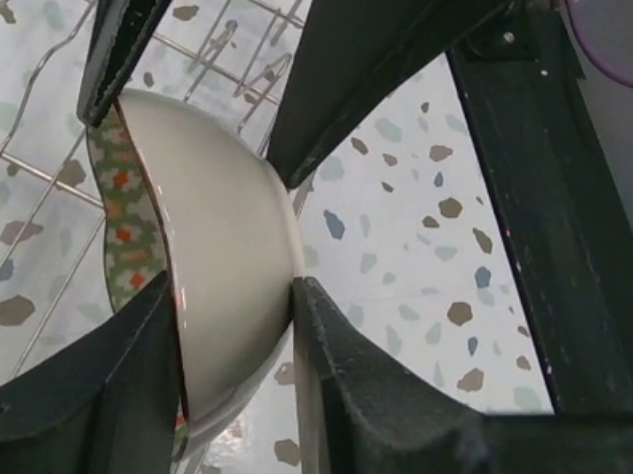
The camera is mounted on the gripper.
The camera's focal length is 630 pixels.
[request] Tell me: the point at (157, 148) or the point at (479, 122), which is nearer the camera? Return JSON.
[reply] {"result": "point at (157, 148)"}
[request] From where this photo was taken, how far away is the point at (117, 10)? Give it in centimetres. Return JSON.
[reply] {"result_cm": 12.3}
[request] Can you measure the point at (117, 10) to the point at (479, 122)? Give it in centimetres. Return JSON.
[reply] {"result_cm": 37.1}
[request] The point at (545, 82) vs the point at (281, 441): is the first one nearer the camera? Return JSON.
[reply] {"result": false}
[request] what depth is the point at (598, 28) at
Give it in centimetres. Return JSON.
[reply] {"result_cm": 54.6}
